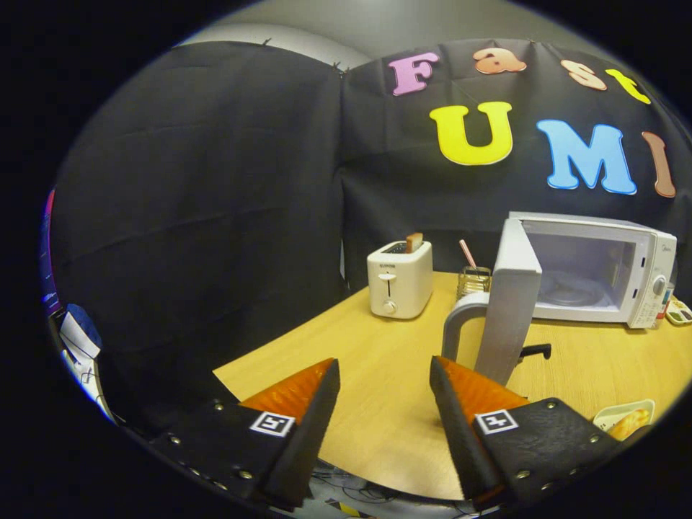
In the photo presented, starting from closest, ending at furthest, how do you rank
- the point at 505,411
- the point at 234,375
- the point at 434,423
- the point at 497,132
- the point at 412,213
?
the point at 505,411, the point at 434,423, the point at 234,375, the point at 497,132, the point at 412,213

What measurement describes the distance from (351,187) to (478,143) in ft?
1.898

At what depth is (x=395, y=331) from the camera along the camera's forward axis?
0.461 metres

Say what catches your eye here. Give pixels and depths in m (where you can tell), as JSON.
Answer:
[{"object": "white box-shaped microwave", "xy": [596, 270]}, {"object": "small clear glass jar", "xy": [473, 281]}, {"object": "golden-brown food", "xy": [629, 424]}, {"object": "small cream-white toaster", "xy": [400, 280], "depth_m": 0.485}]

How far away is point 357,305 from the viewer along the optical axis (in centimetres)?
62.4

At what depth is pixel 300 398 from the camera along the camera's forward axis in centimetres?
9.2

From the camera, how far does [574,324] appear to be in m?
0.297

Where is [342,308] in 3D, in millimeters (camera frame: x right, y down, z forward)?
(-13, 150, 618)

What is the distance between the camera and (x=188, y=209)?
1.931 ft

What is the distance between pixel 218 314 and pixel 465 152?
3.475 ft

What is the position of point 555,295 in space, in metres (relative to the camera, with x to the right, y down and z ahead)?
(0.446, 0.086, 0.356)

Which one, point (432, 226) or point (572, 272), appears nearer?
point (572, 272)

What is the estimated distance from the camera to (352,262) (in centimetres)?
111.0

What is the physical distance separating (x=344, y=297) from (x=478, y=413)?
1045mm

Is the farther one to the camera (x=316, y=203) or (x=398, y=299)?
(x=316, y=203)

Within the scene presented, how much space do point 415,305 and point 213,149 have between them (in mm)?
806

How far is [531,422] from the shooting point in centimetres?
4.2

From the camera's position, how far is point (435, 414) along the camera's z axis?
0.221 meters
